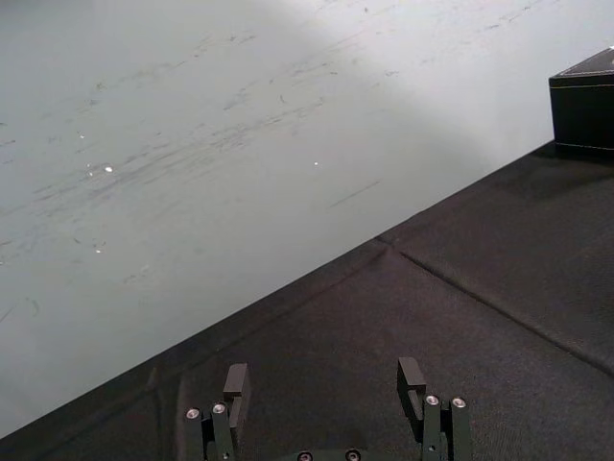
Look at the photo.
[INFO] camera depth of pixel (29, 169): 54.8 cm.
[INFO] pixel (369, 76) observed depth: 64.0 cm.
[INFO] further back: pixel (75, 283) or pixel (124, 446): Pixel (75, 283).
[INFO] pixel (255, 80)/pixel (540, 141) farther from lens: Pixel (540, 141).
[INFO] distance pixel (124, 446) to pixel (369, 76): 62.3 cm.
